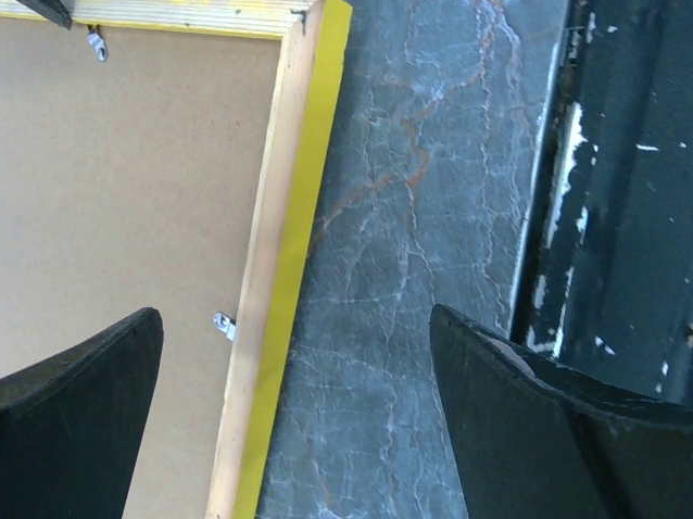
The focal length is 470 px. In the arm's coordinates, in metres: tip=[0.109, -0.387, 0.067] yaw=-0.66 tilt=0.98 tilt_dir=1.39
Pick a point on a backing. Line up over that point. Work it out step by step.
Backing: pixel (93, 193)
Spot straight below the gripper: (368, 298)
Error right in the image ~ -0.146 m
Error up in the image ~ 0.049 m
Image right, in the arm's axes = (cos(yaw), sin(yaw)) = (cos(-0.66), sin(-0.66)) = (0.790, -0.613)
Image up, in the arm's axes = (-sin(yaw), cos(yaw)) = (0.613, 0.790)
Move = error right * image right + error up * image up = -0.146 * (0.790, -0.613) + 0.049 * (0.613, 0.790) = (-0.085, 0.128) m
Target = tip + move = (0.109, -0.387) + (-0.085, 0.128) = (0.024, -0.259) m
Distance to move = sqrt((-0.085)**2 + 0.128**2) = 0.154 m
Lined up before moving (within 0.02 m)? 0.154 >= 0.02, so no
